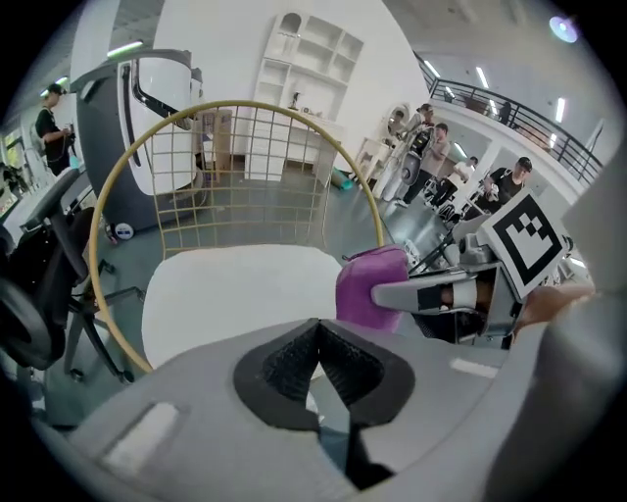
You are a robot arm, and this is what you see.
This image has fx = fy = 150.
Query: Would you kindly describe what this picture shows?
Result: A fisheye view over a gripper shows a chair with a white seat and a gold wire back in a busy indoor space, with a purple object beside it, a black-and-white marker on the right, and several people in the background.
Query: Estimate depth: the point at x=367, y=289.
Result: Around 0.162 m.
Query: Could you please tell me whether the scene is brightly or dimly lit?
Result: The scene is brightly lit.
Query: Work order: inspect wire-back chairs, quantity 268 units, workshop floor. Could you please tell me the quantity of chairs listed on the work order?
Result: The work order lists 268 units.
